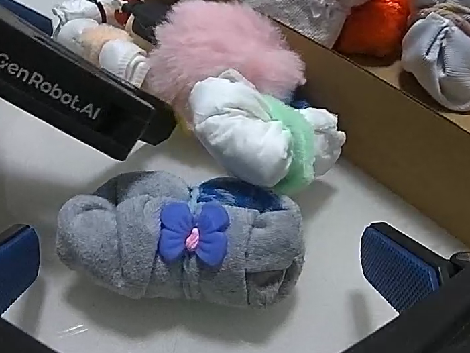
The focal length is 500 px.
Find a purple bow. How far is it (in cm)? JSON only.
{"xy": [197, 235], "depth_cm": 13.1}
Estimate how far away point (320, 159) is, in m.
0.18
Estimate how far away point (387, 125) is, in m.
0.18
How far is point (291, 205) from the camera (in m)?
0.14
